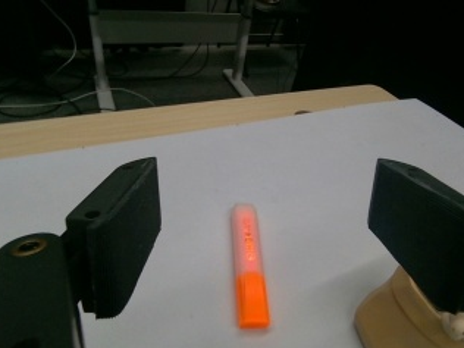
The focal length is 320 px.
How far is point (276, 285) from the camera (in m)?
0.278
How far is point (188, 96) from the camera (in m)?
1.736
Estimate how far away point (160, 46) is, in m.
2.042
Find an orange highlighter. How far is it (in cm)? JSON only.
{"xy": [253, 304], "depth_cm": 24.7}
